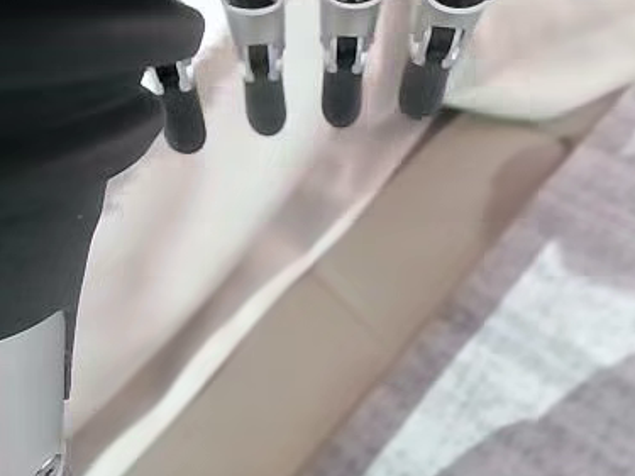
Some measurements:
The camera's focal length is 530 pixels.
I want to know how far pixel (139, 317) is from the camera.
Options: 28.5 centimeters | 48.7 centimeters
28.5 centimeters
Looking at this photo, what's the depth of pixel (634, 431)?
Options: 56.7 centimeters | 123.4 centimeters | 12.0 centimeters | 26.1 centimeters
56.7 centimeters
Now determine: pixel (271, 375) or pixel (27, 466), which is farther from the camera?
Options: pixel (27, 466) | pixel (271, 375)
pixel (271, 375)
I'd like to know which is nearer the camera: pixel (105, 119) or pixel (586, 444).
Options: pixel (586, 444) | pixel (105, 119)
pixel (105, 119)
Give an estimate of the distance between pixel (634, 431) and pixel (600, 332).
Options: 4.7 centimeters | 10.2 centimeters
10.2 centimeters
What depth does the camera see pixel (600, 332) at?
Options: 61.4 centimeters | 41.4 centimeters
61.4 centimeters
